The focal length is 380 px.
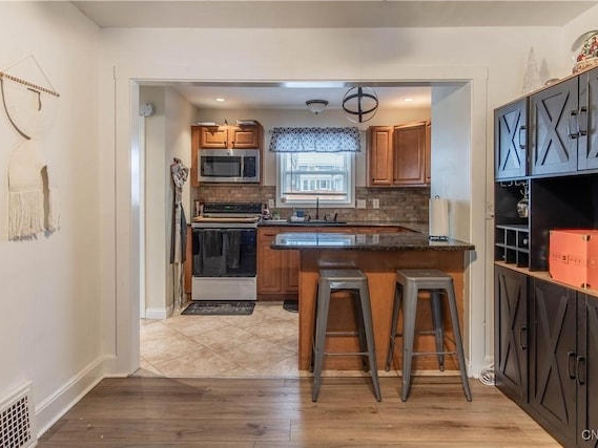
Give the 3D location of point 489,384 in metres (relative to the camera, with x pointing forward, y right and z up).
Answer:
(2.53, 1.23, -1.04)

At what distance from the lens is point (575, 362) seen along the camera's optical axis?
1.81m

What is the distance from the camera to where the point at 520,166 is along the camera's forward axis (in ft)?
7.30

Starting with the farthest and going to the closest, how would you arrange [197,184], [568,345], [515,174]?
[197,184]
[515,174]
[568,345]

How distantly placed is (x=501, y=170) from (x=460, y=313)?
1.00 meters

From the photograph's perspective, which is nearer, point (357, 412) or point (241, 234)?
point (357, 412)

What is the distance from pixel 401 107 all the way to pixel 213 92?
2423mm

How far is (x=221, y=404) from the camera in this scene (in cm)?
226

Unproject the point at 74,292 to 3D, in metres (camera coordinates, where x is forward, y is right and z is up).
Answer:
(2.26, -1.35, -0.41)

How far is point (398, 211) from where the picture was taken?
17.1 feet

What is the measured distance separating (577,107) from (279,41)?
5.72 ft

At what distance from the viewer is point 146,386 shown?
97.2 inches

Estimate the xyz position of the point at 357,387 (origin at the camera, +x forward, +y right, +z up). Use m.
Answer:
(2.48, 0.38, -1.05)

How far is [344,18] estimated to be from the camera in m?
2.42

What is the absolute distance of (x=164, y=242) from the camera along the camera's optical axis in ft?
12.7

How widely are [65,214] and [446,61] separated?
102 inches

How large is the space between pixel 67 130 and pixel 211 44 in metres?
1.07

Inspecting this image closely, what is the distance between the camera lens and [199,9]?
230 cm

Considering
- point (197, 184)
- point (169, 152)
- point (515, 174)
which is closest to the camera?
point (515, 174)

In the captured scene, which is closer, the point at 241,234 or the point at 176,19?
the point at 176,19

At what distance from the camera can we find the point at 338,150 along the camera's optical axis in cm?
503

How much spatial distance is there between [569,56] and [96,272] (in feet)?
11.1

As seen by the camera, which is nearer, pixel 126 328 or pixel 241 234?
pixel 126 328
